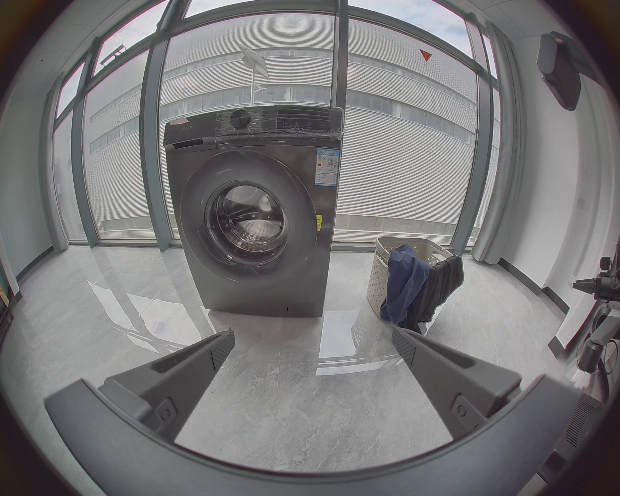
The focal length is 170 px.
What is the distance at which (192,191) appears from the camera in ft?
1.492

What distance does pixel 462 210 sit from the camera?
138.0 centimetres

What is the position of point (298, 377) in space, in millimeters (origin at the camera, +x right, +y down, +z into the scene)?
(-39, 472, 514)

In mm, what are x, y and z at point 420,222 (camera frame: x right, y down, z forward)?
(1071, -239, 1435)

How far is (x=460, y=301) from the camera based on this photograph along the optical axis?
855 mm

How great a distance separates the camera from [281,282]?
602mm

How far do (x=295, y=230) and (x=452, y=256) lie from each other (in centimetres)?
71.1

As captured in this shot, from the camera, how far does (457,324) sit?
2.270ft

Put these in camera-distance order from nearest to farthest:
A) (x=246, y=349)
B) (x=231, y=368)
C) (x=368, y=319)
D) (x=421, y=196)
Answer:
(x=231, y=368) < (x=246, y=349) < (x=368, y=319) < (x=421, y=196)

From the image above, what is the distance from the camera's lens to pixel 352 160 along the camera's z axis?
117.6 cm

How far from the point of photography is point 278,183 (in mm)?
455

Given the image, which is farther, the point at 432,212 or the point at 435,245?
the point at 432,212

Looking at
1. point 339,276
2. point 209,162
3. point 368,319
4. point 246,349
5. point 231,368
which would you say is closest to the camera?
point 209,162

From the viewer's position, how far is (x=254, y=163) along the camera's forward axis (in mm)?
422

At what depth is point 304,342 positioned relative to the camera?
2.143 feet

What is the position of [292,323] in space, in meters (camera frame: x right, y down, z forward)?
(-0.081, 0.353, 0.743)

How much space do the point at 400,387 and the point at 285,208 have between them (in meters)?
0.755

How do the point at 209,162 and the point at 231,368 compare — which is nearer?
the point at 209,162

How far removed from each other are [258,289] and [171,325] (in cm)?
50.0

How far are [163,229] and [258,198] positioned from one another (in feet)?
4.379

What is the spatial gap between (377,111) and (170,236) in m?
2.066

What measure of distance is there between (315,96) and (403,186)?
99.1cm

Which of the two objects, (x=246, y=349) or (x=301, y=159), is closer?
(x=301, y=159)
